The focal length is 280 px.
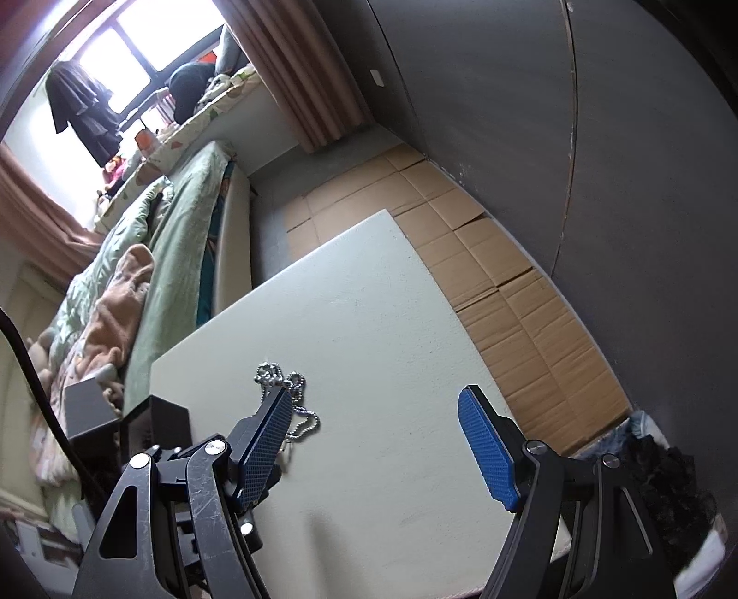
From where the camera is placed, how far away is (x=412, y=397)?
0.204 meters

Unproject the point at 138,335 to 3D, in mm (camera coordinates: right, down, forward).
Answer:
(-486, 37, 441)

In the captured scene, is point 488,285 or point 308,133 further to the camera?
point 308,133

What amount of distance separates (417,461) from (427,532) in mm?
55

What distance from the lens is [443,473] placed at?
0.168 metres

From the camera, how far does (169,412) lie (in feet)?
0.841

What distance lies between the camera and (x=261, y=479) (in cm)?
7.6

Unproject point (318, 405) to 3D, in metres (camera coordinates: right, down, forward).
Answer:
(-0.047, 0.076, 0.232)

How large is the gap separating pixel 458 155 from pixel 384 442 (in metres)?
0.893

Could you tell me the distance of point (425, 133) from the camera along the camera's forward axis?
911 mm

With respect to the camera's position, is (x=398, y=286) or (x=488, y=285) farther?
(x=488, y=285)

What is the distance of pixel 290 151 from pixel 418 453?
5.810ft

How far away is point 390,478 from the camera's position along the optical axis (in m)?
0.181

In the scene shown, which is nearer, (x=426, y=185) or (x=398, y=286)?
(x=398, y=286)

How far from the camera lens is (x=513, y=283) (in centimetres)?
68.4

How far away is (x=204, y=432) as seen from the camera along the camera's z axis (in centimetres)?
26.4

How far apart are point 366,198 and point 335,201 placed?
0.153 metres
